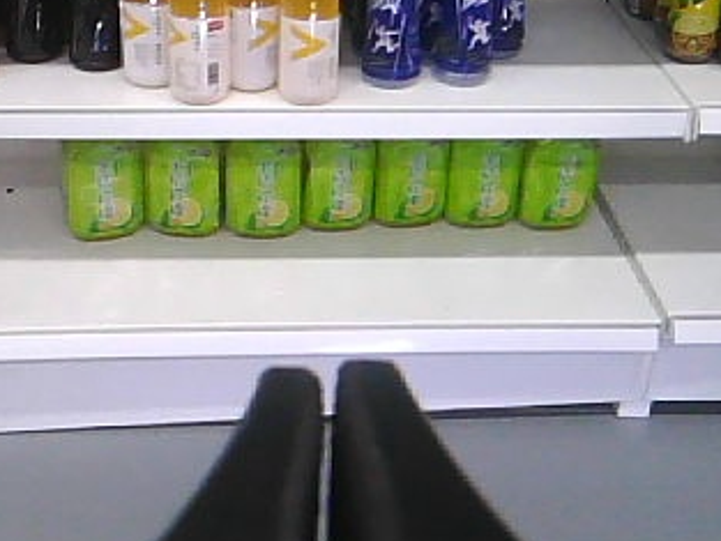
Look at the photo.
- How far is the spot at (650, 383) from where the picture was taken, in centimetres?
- Approx. 144.9 centimetres
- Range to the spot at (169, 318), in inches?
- Approx. 52.8 inches
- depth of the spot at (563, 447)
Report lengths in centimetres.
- Approx. 141.0 centimetres
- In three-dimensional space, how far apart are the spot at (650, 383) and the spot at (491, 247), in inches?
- Approx. 10.1 inches
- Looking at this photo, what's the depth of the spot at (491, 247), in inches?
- Approx. 59.0 inches
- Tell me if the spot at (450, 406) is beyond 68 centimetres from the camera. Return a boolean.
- True
